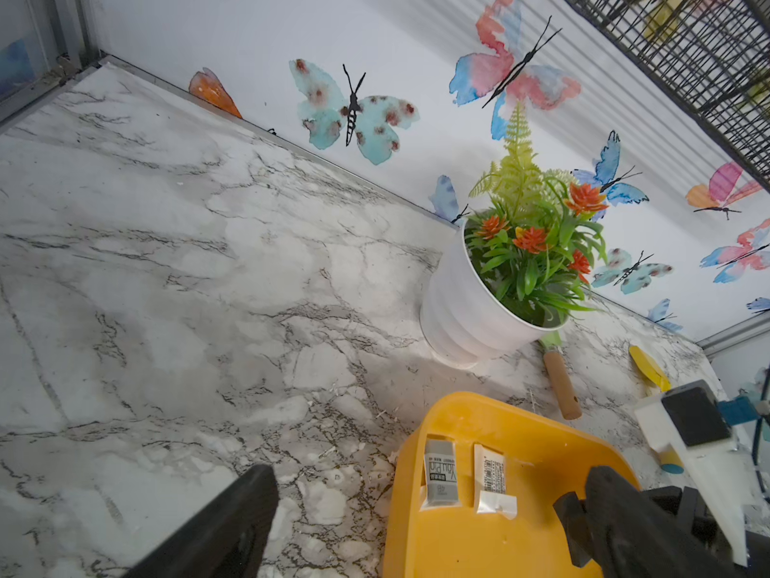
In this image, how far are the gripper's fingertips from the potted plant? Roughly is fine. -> From the end effector fingertips to the potted plant it is 201 millimetres.
